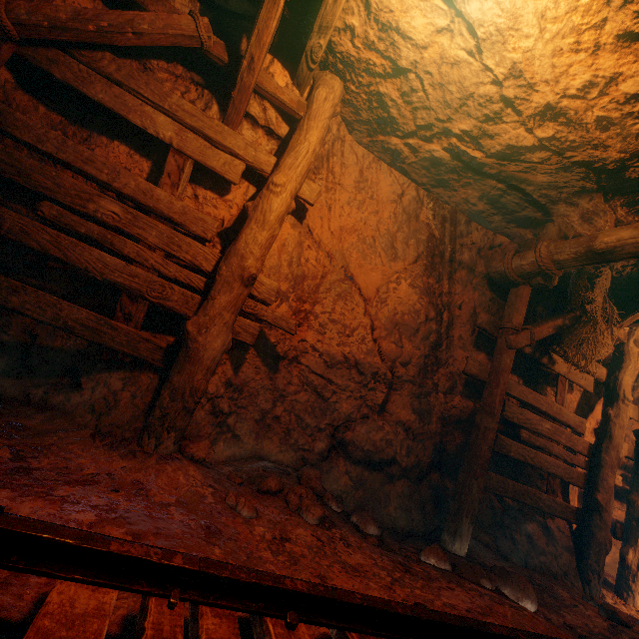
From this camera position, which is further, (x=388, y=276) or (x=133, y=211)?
(x=388, y=276)

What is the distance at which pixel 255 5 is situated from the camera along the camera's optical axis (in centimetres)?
330

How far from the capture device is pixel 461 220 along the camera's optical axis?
5039 mm

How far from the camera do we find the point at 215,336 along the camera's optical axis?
2.96 metres

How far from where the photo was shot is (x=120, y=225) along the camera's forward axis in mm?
2998

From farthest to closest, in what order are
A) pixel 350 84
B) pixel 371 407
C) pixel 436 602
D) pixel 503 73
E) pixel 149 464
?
pixel 371 407, pixel 350 84, pixel 503 73, pixel 149 464, pixel 436 602

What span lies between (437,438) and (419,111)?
4333 millimetres

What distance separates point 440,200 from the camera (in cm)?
493

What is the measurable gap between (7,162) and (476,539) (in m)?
7.20

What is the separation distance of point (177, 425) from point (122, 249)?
1.71 metres

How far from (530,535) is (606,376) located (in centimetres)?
292

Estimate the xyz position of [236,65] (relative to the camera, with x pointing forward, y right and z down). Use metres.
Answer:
(3.32, -0.87, -2.64)

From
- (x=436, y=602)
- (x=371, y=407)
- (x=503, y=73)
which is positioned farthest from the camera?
(x=371, y=407)

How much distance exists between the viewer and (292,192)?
3.37 m

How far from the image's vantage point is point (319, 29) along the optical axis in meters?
2.88

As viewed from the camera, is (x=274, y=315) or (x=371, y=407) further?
(x=371, y=407)

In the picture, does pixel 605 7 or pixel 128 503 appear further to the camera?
pixel 605 7

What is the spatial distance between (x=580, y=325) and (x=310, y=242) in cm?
427

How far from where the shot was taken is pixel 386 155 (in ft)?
14.8

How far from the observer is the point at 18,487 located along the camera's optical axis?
1.80 metres

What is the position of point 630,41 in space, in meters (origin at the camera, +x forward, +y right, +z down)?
(2.41, 2.35, -2.10)

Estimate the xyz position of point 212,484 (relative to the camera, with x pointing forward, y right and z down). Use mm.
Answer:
(2672, -898, 1382)

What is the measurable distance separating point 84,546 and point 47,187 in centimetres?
304
